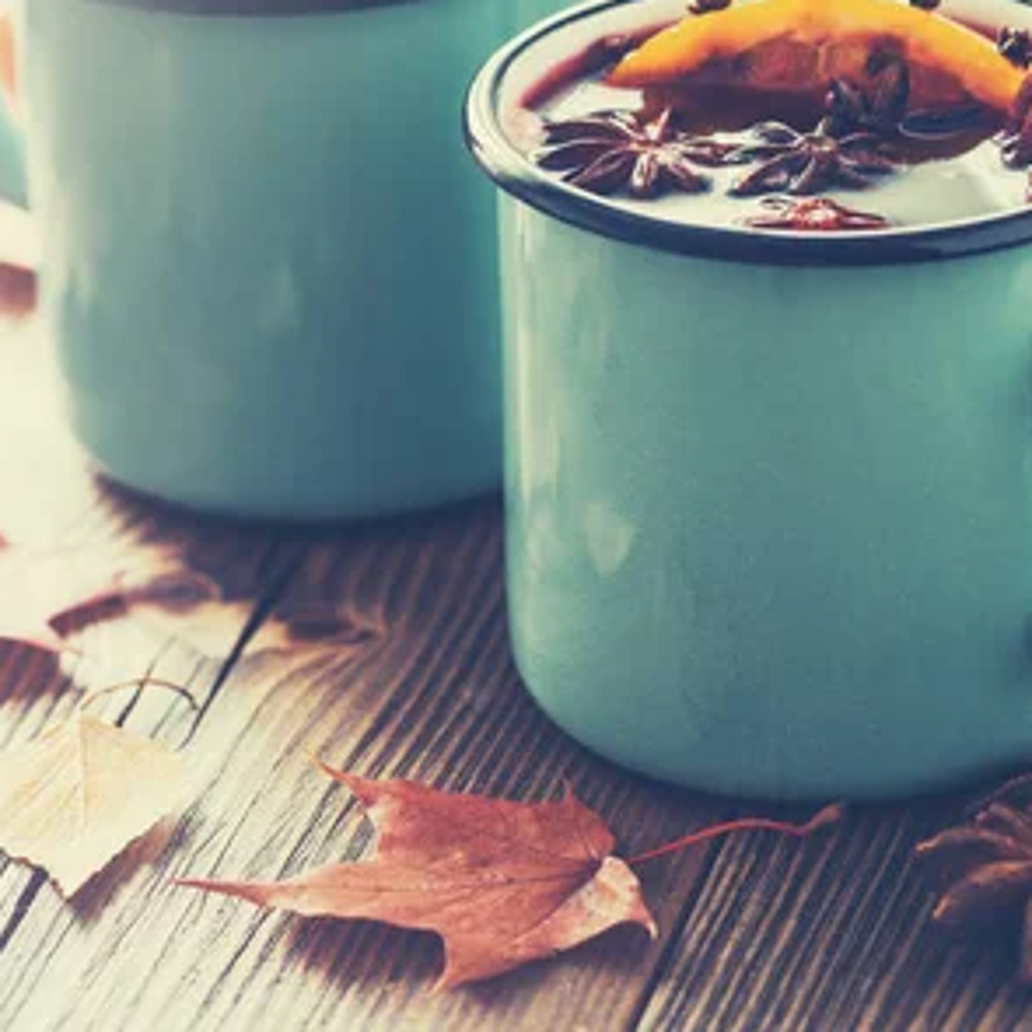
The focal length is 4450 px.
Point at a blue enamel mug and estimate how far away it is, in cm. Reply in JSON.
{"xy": [841, 467], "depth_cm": 57.1}
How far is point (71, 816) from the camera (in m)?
0.60
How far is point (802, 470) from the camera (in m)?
0.57
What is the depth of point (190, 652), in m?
0.64
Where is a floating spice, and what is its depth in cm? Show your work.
Position in the image: (624, 155)
Edges: (543, 145), (718, 159)
Size in pixels = sqrt((718 - 543)^2 + (159 - 145)^2) = 176 px
True size: about 2.3 cm
Depth = focal length * true size / size in pixels = 4450 * 2.3 / 176 = 58.2 cm
